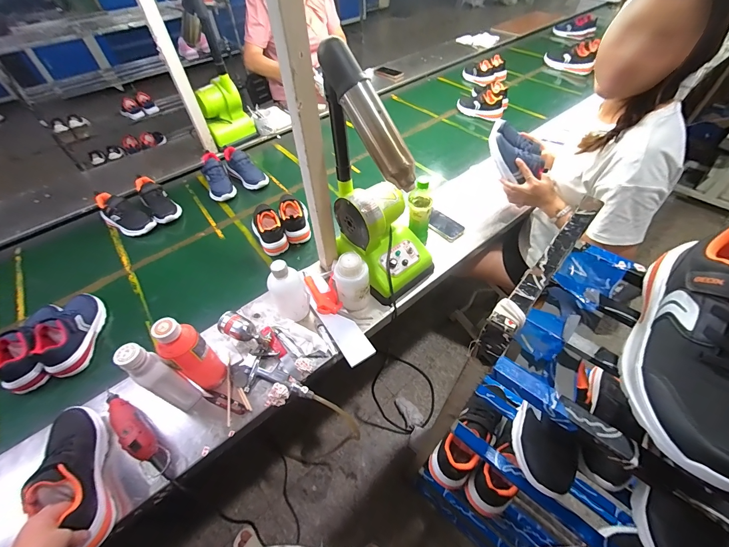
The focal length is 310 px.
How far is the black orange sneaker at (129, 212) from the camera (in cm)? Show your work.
Edge pixels: (94, 196), (150, 232)
Actual size parallel to the image plane ≈ 20.7 cm
Size in the image = √((150 - 94)² + (232 - 196)²) = 67 px
Depth = focal length · actual size / size in the image = 310 · 20.7 / 67 = 95.8 cm
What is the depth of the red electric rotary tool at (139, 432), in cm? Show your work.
Edge pixels: (110, 393), (169, 481)
Actual size parallel to the image plane ≈ 19.9 cm
Size in the image = √((169 - 110)² + (481 - 393)²) = 106 px
Depth = focal length · actual size / size in the image = 310 · 19.9 / 106 = 58.2 cm
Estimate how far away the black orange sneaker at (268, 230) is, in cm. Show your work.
Edge pixels: (259, 205), (277, 256)
Actual size parallel to the image plane ≈ 17.0 cm
Size in the image = √((277 - 259)² + (256 - 205)²) = 54 px
Depth = focal length · actual size / size in the image = 310 · 17.0 / 54 = 97.6 cm
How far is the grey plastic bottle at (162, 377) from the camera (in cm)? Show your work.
Edge pixels: (120, 346), (192, 407)
Actual size parallel to the image plane ≈ 17.4 cm
Size in the image = √((192 - 120)² + (407 - 346)²) = 94 px
Depth = focal length · actual size / size in the image = 310 · 17.4 / 94 = 57.4 cm
